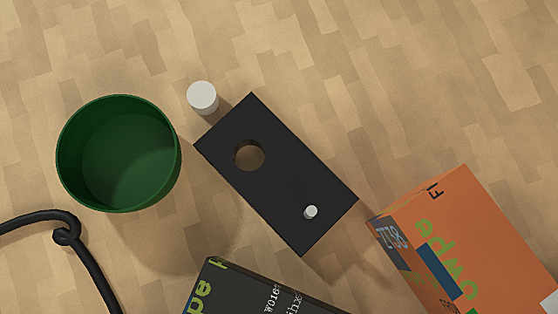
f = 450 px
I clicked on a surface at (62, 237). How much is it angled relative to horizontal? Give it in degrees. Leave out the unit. 1
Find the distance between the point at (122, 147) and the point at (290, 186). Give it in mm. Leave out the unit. 105
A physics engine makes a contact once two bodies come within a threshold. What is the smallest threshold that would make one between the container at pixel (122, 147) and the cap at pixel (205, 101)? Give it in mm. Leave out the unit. 17
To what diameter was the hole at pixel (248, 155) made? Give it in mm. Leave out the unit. 19
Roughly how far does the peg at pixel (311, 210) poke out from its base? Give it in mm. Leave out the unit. 20
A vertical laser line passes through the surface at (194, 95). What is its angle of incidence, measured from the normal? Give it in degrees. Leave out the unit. 0
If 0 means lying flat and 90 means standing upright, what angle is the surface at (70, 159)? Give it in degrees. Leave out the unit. 84
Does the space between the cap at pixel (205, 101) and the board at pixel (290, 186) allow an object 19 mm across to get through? no
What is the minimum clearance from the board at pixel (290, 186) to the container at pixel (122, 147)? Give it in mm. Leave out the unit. 7
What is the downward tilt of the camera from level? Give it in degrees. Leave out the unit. 78
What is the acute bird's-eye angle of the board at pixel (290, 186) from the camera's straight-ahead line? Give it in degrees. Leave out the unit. 46
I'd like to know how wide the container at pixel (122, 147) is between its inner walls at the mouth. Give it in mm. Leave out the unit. 64
